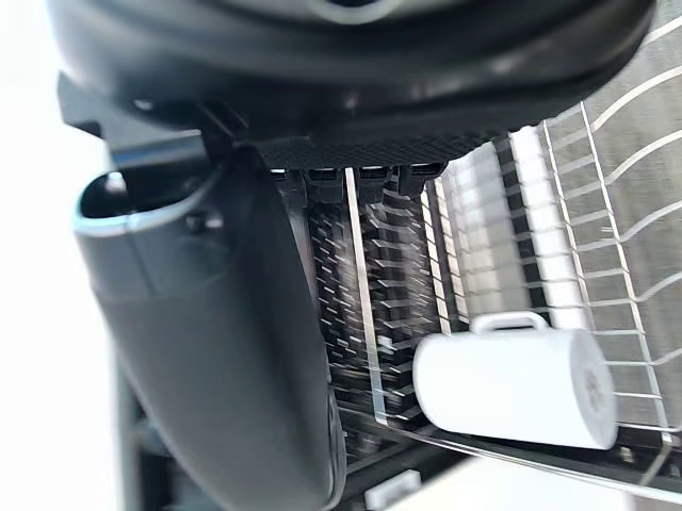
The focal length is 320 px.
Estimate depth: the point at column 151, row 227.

1.7 in

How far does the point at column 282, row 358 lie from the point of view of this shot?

2.4 in

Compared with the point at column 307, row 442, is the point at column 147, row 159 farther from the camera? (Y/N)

N

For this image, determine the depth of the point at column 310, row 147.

2.6 in

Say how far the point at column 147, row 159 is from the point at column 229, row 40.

0.8 in

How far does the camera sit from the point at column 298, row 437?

2.6 in

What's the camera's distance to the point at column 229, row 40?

1.6 in

